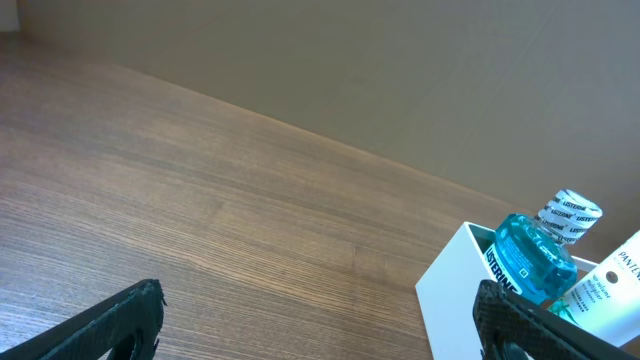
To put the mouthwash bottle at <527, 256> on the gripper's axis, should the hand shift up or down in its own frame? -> It's down in the gripper's frame.
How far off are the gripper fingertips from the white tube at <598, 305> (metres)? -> The gap is 0.287 metres.
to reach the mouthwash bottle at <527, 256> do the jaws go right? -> Yes
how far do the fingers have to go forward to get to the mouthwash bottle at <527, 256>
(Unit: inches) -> About 5.4 inches.
